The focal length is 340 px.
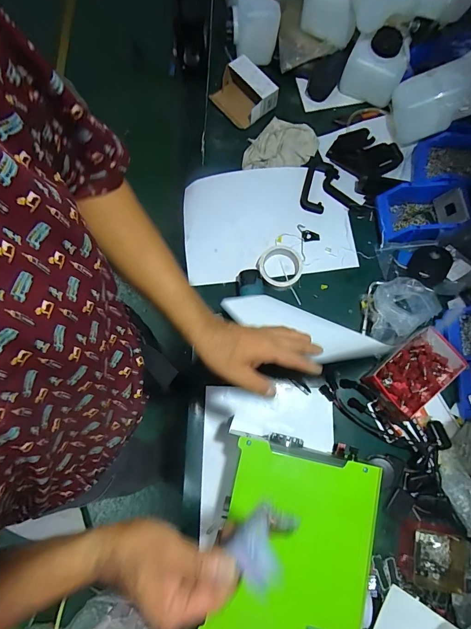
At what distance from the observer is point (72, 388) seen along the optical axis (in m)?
0.30

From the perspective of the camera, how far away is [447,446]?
662 millimetres

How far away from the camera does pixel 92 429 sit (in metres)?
0.37

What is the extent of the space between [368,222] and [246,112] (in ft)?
1.29

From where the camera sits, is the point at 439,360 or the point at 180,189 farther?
the point at 180,189

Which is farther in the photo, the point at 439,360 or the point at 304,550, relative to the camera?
the point at 439,360

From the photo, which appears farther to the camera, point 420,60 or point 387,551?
point 420,60

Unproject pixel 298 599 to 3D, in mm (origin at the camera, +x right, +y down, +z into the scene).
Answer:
(97, 437, 488)

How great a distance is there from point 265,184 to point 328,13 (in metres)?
0.40

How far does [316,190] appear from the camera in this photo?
824 millimetres

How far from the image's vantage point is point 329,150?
33.53 inches

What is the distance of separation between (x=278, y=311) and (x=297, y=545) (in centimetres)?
42.7

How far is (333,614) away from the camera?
1.569ft

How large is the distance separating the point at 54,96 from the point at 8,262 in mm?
145

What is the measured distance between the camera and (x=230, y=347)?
41.8 cm

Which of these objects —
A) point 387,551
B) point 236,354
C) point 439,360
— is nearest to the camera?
point 236,354

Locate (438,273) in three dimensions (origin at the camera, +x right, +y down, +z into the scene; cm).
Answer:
(45.6, -9.1, 75.8)

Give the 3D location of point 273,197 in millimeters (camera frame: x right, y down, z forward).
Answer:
(89, -272, 812)

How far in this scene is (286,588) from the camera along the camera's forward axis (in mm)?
498

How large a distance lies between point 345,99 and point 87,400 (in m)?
0.94

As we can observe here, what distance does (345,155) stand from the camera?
840 millimetres

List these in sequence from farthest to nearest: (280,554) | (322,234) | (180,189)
(180,189) > (322,234) > (280,554)

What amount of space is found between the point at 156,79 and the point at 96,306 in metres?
1.89
